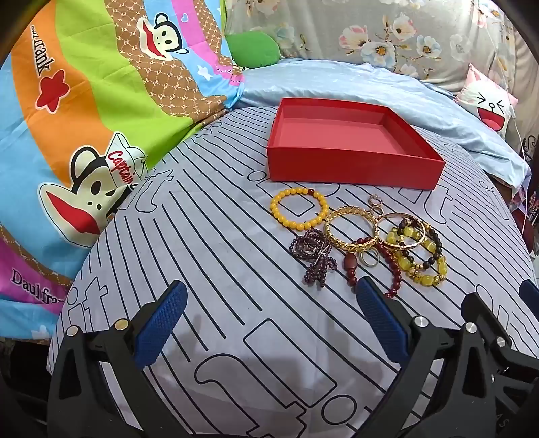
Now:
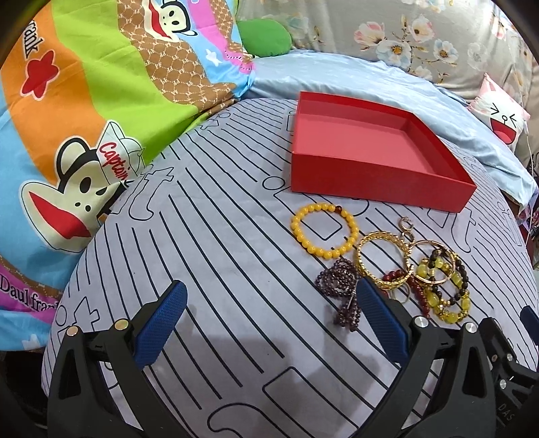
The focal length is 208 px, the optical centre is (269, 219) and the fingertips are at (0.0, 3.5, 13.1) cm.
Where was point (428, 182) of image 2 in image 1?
[394, 161]
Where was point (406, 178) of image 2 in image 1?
[372, 159]
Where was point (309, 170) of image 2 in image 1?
[282, 161]
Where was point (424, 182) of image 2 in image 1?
[390, 161]
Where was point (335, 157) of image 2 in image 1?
[302, 147]
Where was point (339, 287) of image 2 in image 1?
[308, 250]
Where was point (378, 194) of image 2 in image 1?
[349, 178]
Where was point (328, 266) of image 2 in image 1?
[300, 235]
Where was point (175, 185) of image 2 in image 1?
[175, 183]
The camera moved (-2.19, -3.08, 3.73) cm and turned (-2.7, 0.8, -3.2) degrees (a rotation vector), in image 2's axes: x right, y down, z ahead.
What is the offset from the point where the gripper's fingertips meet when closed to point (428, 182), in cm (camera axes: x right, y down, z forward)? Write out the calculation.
Same point in image 1: (394, 161)
Lens distortion: too large to triangulate
Estimated depth ≈ 17.3 cm
Right of the camera ≈ 17.1 cm
Down from the camera ≈ -3.9 cm
Offset = (right, down, depth) − fingertips = (17.1, -3.9, 17.3) − (0.0, 3.5, 13.1) = (17.1, -7.4, 4.2) cm
Between the fingers? no
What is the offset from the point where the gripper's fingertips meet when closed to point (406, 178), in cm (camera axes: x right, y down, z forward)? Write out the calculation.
Same point in image 1: (372, 159)
Lens distortion: too large to triangulate
Estimated depth ≈ 17.7 cm
Right of the camera ≈ 14.0 cm
Down from the camera ≈ -4.2 cm
Offset = (right, down, depth) − fingertips = (14.0, -4.2, 17.7) − (0.0, 3.5, 13.1) = (14.0, -7.7, 4.6) cm
Between the fingers? no
